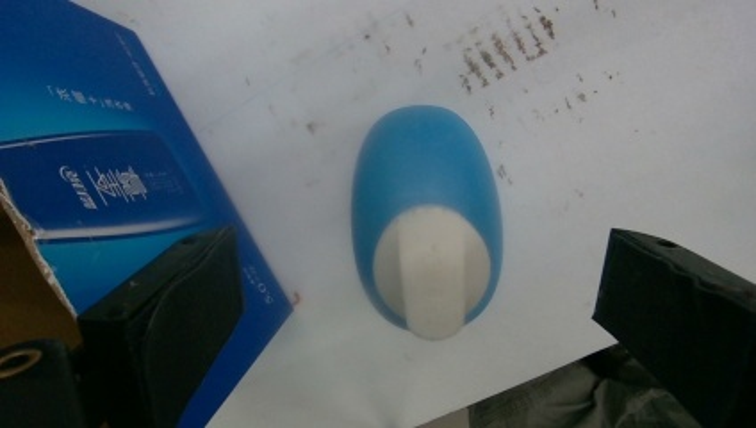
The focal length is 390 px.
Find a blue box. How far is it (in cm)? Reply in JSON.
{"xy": [111, 189], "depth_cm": 19.1}
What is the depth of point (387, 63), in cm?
27.8
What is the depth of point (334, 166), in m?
0.294
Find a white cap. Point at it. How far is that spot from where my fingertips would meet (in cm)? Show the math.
Where the fingertips would meet: at (411, 239), depth ≈ 11.4 cm
White cap: at (432, 263), depth ≈ 10.0 cm
Forward = object depth − fingertip depth = 10.0 − 11.4 = -1.4 cm
Right of the fingertips ≈ 0.4 cm
Down from the fingertips ≈ 0.5 cm
Total distance = √(forward² + right² + down²) = √((-1.4)² + 0.4² + 0.5²) = 1.5 cm
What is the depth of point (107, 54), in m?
0.242
